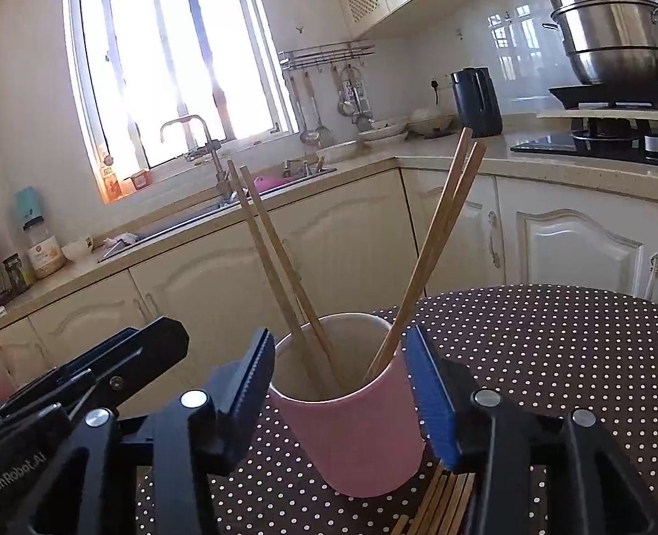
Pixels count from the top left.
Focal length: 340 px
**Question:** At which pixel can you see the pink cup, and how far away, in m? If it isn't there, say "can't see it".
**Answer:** 356,437, 0.17 m

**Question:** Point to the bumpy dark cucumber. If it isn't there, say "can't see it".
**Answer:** can't see it

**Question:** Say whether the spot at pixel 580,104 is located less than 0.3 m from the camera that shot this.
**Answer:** no

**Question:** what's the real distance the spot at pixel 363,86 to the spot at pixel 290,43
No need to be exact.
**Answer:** 0.40 m

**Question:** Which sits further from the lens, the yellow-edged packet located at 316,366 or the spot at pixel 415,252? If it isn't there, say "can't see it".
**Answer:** can't see it

